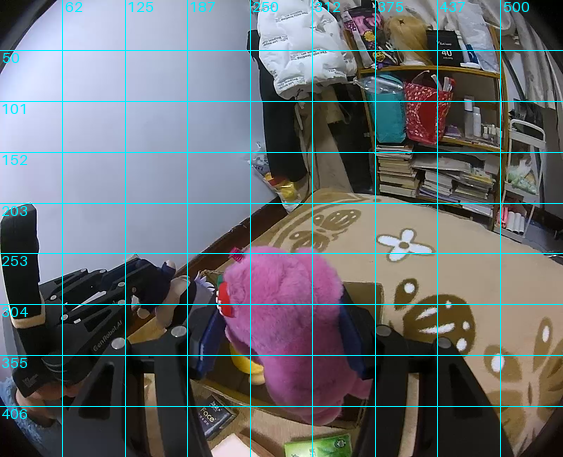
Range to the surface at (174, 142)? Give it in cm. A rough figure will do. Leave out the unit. 93
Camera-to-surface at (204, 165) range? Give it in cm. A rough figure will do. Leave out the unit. 107
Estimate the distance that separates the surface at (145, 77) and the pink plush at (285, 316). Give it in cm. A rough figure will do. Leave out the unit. 121
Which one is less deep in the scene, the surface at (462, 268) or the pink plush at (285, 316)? pink plush at (285, 316)
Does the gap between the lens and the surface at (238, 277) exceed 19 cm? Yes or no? No.
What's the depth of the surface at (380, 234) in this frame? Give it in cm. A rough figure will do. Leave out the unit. 41
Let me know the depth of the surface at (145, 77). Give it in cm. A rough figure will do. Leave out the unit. 70
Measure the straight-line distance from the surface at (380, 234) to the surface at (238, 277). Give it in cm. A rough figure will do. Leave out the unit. 38
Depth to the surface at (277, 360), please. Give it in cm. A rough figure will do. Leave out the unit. 9
